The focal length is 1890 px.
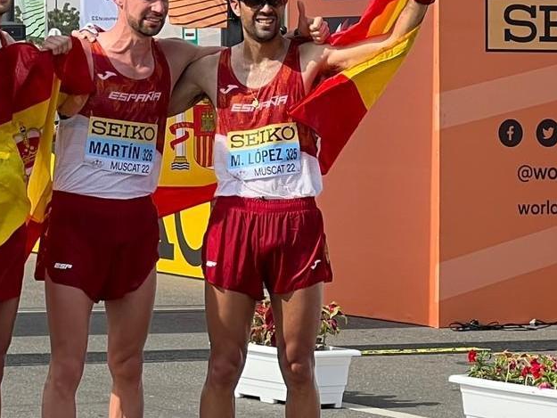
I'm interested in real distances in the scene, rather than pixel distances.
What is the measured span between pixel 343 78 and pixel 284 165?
404mm

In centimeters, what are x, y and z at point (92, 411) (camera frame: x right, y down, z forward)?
(-99, 107, 1003)

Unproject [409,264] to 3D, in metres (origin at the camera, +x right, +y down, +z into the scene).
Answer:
(0.98, 0.41, 14.10)

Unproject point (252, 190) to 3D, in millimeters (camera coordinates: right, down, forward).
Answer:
(-98, -71, 7148)

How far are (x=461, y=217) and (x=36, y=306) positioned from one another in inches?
142

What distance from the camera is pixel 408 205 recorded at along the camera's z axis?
46.2 ft

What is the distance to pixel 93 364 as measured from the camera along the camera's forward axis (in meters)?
11.8

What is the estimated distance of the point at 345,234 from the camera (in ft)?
47.9

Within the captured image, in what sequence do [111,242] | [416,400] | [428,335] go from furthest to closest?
[428,335] > [416,400] > [111,242]

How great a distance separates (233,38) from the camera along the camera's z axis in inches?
850

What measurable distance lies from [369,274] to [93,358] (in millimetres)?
3017

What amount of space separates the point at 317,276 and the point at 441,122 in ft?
22.4

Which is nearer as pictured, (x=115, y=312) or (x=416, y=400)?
(x=115, y=312)

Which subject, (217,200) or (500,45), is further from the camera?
(500,45)

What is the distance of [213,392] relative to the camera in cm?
722

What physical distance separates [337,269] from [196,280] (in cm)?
256

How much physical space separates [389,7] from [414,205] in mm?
6492

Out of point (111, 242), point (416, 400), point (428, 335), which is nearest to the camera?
point (111, 242)

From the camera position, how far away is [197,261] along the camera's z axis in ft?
55.5

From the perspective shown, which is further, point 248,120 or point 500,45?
point 500,45

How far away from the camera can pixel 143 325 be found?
7052 millimetres

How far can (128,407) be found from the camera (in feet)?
23.2

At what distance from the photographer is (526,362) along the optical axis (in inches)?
361
